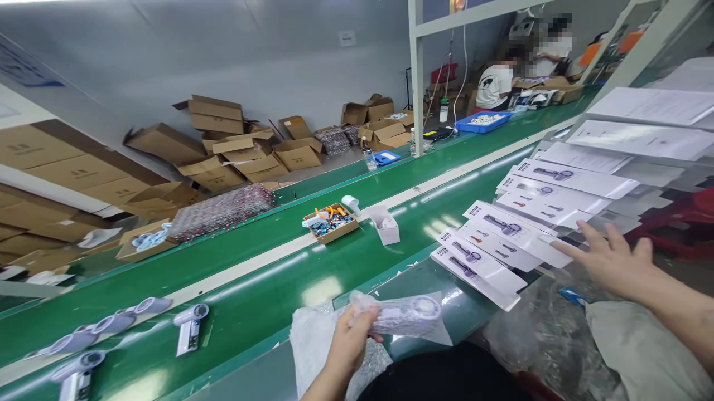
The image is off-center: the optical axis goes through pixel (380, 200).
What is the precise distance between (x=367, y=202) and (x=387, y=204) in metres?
0.58

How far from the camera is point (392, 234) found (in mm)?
646

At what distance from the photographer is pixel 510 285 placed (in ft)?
1.54

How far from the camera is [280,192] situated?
1.14 m

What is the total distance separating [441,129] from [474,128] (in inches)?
11.34

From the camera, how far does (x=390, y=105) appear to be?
386.4cm

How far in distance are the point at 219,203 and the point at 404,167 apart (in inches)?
49.07

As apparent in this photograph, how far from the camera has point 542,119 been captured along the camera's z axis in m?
1.86

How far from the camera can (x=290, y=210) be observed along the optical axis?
1.14 m

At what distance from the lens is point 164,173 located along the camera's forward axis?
2746 millimetres

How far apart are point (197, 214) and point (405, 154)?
1.40m

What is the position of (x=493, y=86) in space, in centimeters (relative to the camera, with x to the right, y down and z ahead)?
(154.1, -206.1, 238.2)

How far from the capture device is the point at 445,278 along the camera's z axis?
0.60 m

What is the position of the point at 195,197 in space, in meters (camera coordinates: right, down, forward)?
(-2.406, -0.052, 2.262)

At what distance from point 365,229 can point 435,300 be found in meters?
0.56

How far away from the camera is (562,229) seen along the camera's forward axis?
49.0 centimetres

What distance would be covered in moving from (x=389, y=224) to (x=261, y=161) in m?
2.77

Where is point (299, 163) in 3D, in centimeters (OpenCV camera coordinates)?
(-127.8, -77.1, 274.6)
